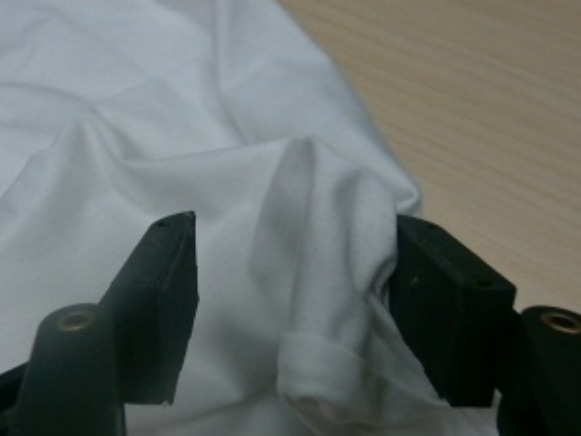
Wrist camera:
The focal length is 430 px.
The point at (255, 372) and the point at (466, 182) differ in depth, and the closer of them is the point at (255, 372).
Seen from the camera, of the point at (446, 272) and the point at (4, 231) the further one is the point at (4, 231).
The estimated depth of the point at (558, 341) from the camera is 7cm.
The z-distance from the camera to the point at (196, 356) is 13cm.
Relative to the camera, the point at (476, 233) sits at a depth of 18cm.
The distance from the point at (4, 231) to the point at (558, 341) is 17cm.
